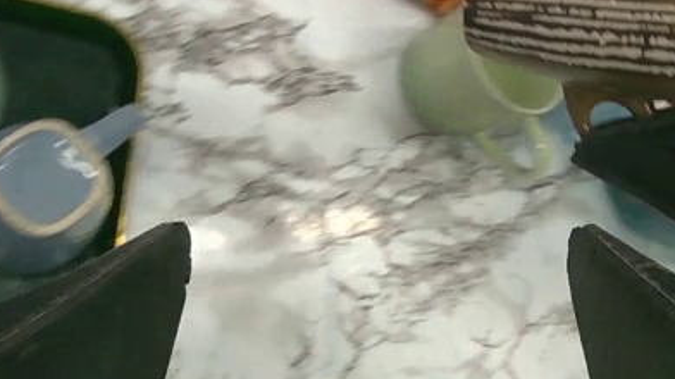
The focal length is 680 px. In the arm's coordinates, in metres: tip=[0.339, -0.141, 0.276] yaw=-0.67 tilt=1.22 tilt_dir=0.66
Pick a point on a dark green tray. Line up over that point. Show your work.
Dark green tray: at (69, 62)
Spot straight below the gripper: (132, 301)
Error right in the picture ≈ -0.046 m
Error up in the picture ≈ 0.126 m
Picture right, in the arm's axes = (cos(yaw), sin(yaw)) = (cos(-0.67), sin(-0.67)) = (0.784, -0.621)
Picture up, in the arm's axes = (-sin(yaw), cos(yaw)) = (0.621, 0.784)
Move = error right × picture right + error up × picture up = -0.046 × (0.784, -0.621) + 0.126 × (0.621, 0.784) = (0.042, 0.127) m
Goal = tip + move = (0.339, -0.141) + (0.042, 0.127) = (0.381, -0.014) m
Length of the move = √(0.042² + 0.127²) = 0.134 m
Lined up to begin with (within 0.02 m)? 0.134 ≥ 0.02, so no
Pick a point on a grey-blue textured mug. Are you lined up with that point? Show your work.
Grey-blue textured mug: at (35, 183)
Spot straight below the gripper: (132, 301)
Error right in the picture ≈ -0.059 m
Error up in the picture ≈ 0.039 m
Picture right, in the arm's axes = (cos(yaw), sin(yaw)) = (cos(-0.67), sin(-0.67)) = (0.784, -0.621)
Picture up, in the arm's axes = (-sin(yaw), cos(yaw)) = (0.621, 0.784)
Move = error right × picture right + error up × picture up = -0.059 × (0.784, -0.621) + 0.039 × (0.621, 0.784) = (-0.022, 0.067) m
Goal = tip + move = (0.339, -0.141) + (-0.022, 0.067) = (0.317, -0.074) m
Length of the move = √((-0.022)² + 0.067²) = 0.071 m
Lined up (within 0.02 m)? 0.071 ≥ 0.02, so no
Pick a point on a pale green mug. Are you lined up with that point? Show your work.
Pale green mug: at (464, 95)
Spot straight below the gripper: (132, 301)
Error right in the picture ≈ 0.181 m
Error up in the picture ≈ 0.133 m
Picture right, in the arm's axes = (cos(yaw), sin(yaw)) = (cos(-0.67), sin(-0.67)) = (0.784, -0.621)
Picture up, in the arm's axes = (-sin(yaw), cos(yaw)) = (0.621, 0.784)
Move = error right × picture right + error up × picture up = 0.181 × (0.784, -0.621) + 0.133 × (0.621, 0.784) = (0.224, -0.008) m
Goal = tip + move = (0.339, -0.141) + (0.224, -0.008) = (0.563, -0.149) m
Length of the move = √(0.224² + (-0.008)²) = 0.224 m
Lined up (within 0.02 m)? 0.224 ≥ 0.02, so no
